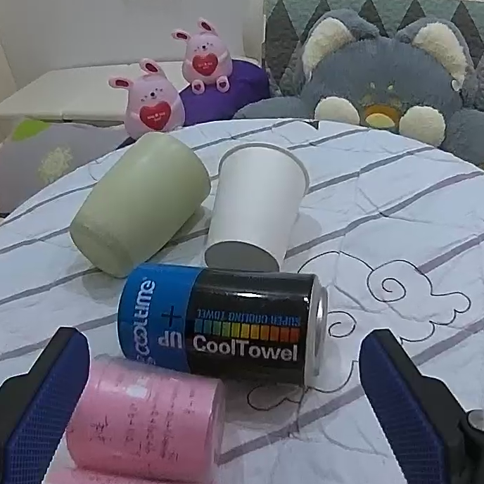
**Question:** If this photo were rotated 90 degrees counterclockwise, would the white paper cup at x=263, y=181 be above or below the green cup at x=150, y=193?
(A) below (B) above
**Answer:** B

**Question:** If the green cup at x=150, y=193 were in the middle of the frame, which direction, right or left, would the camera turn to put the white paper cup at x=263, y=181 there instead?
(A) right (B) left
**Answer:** A

